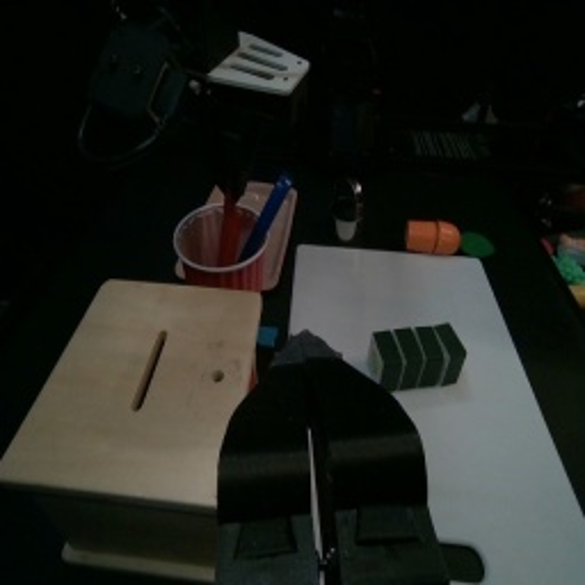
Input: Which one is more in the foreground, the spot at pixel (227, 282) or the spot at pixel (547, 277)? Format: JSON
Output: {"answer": "spot at pixel (227, 282)"}
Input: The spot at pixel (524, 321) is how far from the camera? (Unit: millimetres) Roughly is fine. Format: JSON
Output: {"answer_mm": 412}
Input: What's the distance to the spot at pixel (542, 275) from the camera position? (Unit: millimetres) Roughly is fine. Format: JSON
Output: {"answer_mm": 466}
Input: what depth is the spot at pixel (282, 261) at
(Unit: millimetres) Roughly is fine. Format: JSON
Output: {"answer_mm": 461}
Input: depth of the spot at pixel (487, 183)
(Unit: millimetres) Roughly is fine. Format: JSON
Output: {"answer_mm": 620}
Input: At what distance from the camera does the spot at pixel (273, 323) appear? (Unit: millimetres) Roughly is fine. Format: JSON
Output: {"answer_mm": 404}
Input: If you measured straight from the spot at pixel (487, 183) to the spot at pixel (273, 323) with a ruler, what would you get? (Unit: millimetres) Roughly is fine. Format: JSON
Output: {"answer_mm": 459}
